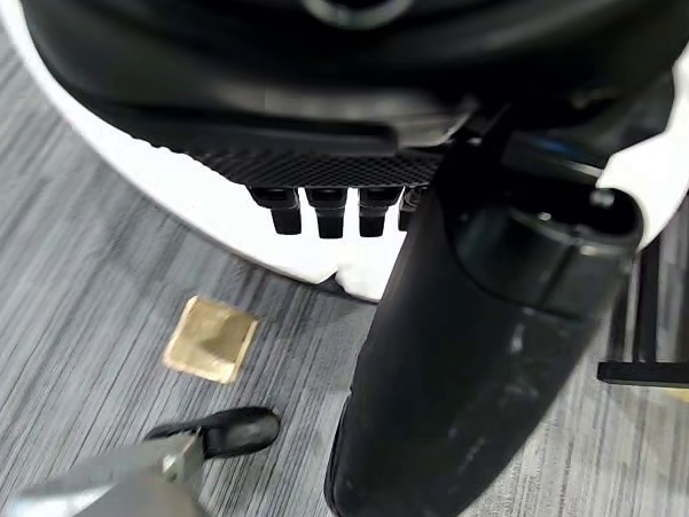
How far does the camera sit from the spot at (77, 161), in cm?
65.5
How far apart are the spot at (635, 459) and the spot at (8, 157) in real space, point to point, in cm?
138.3
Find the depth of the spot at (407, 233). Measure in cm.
6.5
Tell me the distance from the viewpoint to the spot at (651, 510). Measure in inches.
27.1
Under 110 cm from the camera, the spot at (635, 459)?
Yes
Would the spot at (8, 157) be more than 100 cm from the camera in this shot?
No
